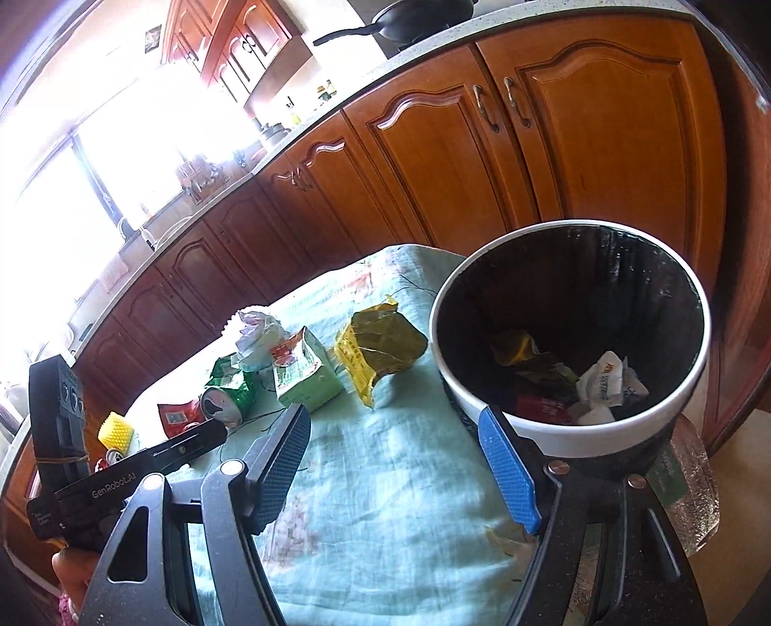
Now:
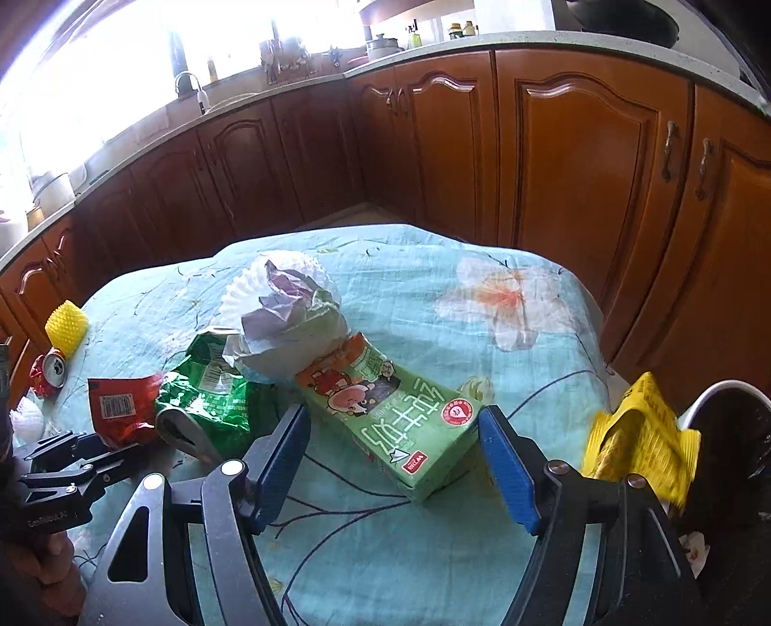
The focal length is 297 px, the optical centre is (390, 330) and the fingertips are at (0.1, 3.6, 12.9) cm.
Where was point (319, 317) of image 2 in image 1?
[269, 331]
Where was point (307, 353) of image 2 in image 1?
[268, 349]
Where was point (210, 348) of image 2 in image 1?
[222, 367]
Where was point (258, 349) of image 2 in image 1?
[247, 354]
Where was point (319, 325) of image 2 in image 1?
[271, 334]
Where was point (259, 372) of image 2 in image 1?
[251, 365]
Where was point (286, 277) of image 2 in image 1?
[250, 316]
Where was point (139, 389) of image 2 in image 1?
[187, 407]
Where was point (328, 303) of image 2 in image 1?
[273, 323]
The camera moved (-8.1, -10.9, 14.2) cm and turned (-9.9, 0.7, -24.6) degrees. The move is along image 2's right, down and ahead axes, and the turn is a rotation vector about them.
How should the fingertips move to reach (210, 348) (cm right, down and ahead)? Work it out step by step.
In image 1: (222, 367)
Lens distortion: too large to triangulate
Depth ≈ 16.4 cm
Right of the camera ≈ -11.5 cm
Down from the camera ≈ 1.2 cm
Offset = (right, down, depth) - fingertips = (-11.5, 1.2, 16.4) - (0.1, 3.6, 12.9) = (-11.6, -2.4, 3.5) cm
Between the fingers? no
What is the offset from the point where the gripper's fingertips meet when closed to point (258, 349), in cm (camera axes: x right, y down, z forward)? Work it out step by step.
In image 1: (247, 354)
Lens distortion: too large to triangulate
Depth ≈ 13.6 cm
Right of the camera ≈ -6.5 cm
Down from the camera ≈ 1.0 cm
Offset = (right, down, depth) - fingertips = (-6.5, 1.0, 13.6) - (0.1, 3.6, 12.9) = (-6.6, -2.6, 0.7) cm
Between the fingers? no
